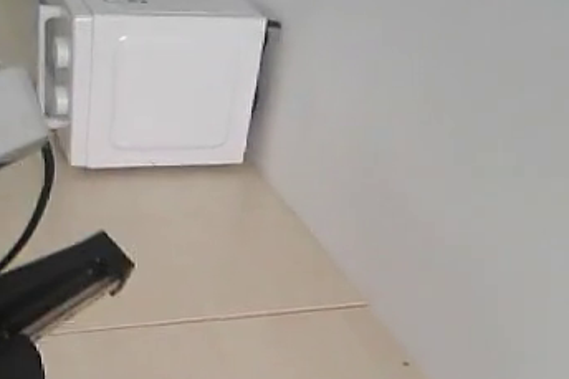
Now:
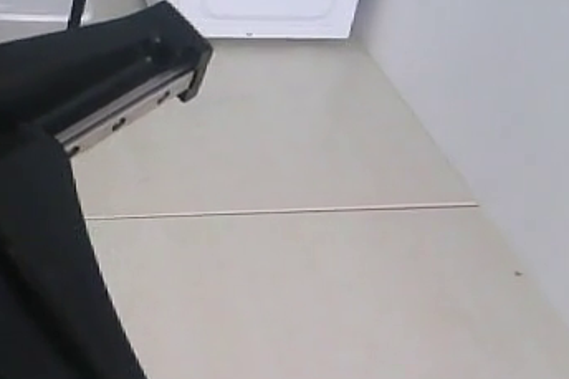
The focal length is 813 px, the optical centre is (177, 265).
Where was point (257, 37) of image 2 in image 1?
[161, 165]
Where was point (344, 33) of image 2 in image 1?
[238, 159]
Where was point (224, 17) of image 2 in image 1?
[129, 149]
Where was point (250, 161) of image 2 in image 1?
[161, 276]
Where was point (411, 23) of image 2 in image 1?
[295, 148]
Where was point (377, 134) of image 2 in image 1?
[274, 246]
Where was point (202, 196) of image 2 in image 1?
[119, 311]
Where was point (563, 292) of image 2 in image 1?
[444, 376]
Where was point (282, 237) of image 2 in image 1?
[194, 344]
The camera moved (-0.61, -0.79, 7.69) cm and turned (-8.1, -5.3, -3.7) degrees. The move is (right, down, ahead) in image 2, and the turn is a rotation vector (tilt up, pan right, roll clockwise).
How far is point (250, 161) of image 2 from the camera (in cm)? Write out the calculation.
Same point in image 1: (161, 276)
Lens distortion: small
Without the rotation = (161, 276) rotated by (8.1, 5.3, 3.7) degrees = (240, 162)
Parallax in x = 240 - 250 = -10 px
Pixels from centre = 240 - 177 = 63 px
Depth = (focal length * move right - pixels from centre * move ahead) / parallax = (813 * (-0.61) - 63 * 7.69) / (-10) = (-495.93 - 484.47) / (-10) = -980.4 / (-10) = 98.0 cm
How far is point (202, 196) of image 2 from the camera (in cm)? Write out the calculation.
Same point in image 1: (119, 311)
Lens distortion: small
Without the rotation = (119, 311) rotated by (8.1, 5.3, 3.7) degrees = (195, 194)
Parallax in x = 195 - 202 = -7 px, too small to triangulate
Depth by eye ~ 91.6 cm
